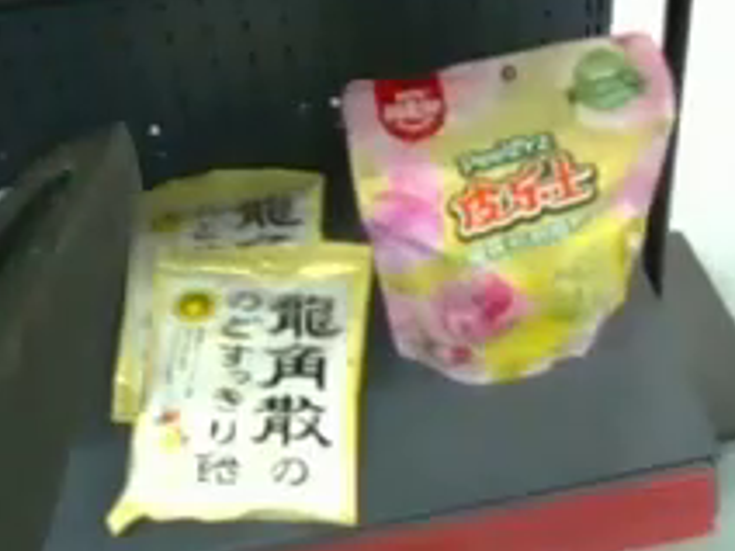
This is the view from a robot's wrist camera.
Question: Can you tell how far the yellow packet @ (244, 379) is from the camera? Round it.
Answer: approx. 67 cm

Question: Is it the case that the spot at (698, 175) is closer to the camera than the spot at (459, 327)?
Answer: no

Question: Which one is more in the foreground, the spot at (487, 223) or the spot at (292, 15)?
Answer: the spot at (487, 223)

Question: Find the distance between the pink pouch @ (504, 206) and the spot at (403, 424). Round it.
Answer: approx. 15 cm

